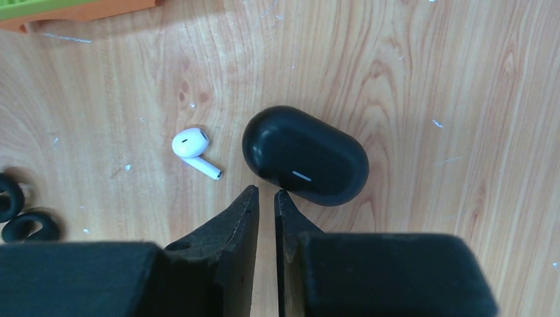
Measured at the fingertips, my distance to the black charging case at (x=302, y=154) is 3.1 cm.
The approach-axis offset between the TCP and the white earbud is 1.6 cm.
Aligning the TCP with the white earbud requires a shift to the left.
